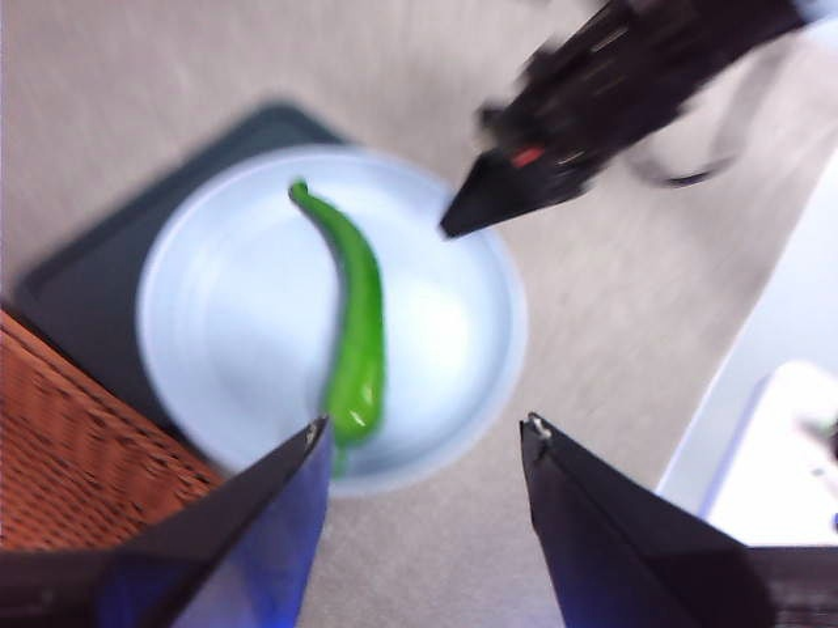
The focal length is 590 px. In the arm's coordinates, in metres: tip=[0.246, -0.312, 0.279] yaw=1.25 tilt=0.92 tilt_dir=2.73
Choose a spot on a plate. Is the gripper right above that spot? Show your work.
Plate: pixel (445, 340)
Going straight down, the gripper lands at: (378, 605)
Gap right in the picture ≈ 0.040 m
Gap up in the picture ≈ 0.166 m
Picture right, in the arm's axes = (cos(yaw), sin(yaw)) = (cos(1.25), sin(1.25)) = (0.315, 0.949)
Picture up, in the arm's axes = (-sin(yaw), cos(yaw)) = (-0.949, 0.315)
Move = gap right · picture right + gap up · picture up = 0.040 · (0.315, 0.949) + 0.166 · (-0.949, 0.315) = (-0.145, 0.090) m
New position = tip + move = (0.246, -0.312) + (-0.145, 0.090) = (0.101, -0.222) m
Length of the move = √((-0.145)² + 0.090²) = 0.171 m
Lined up (within 0.02 m)? 0.171 ≥ 0.02, so no
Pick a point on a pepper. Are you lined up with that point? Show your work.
Pepper: pixel (350, 338)
Going straight down, the gripper lands at: (378, 605)
Gap right in the picture ≈ -0.025 m
Gap up in the picture ≈ 0.127 m
Picture right, in the arm's axes = (cos(yaw), sin(yaw)) = (cos(1.25), sin(1.25)) = (0.315, 0.949)
Picture up, in the arm's axes = (-sin(yaw), cos(yaw)) = (-0.949, 0.315)
Move = gap right · picture right + gap up · picture up = -0.025 · (0.315, 0.949) + 0.127 · (-0.949, 0.315) = (-0.128, 0.016) m
New position = tip + move = (0.246, -0.312) + (-0.128, 0.016) = (0.118, -0.296) m
Length of the move = √((-0.128)² + 0.016²) = 0.129 m
Lined up (within 0.02 m)? 0.129 ≥ 0.02, so no
